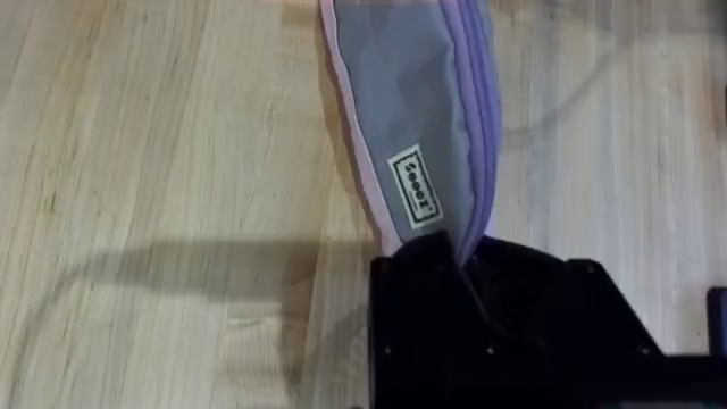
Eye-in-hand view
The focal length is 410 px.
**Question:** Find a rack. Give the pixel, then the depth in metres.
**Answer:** I can't spot any rack.

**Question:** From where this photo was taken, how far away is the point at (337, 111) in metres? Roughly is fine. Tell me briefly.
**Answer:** The point at (337, 111) is at a depth of 0.27 meters.

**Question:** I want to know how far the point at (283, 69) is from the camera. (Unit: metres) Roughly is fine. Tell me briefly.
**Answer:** The distance from the camera to the point at (283, 69) is 0.27 meters.

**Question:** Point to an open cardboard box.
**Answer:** This image doesn't seem to have an open cardboard box in it.

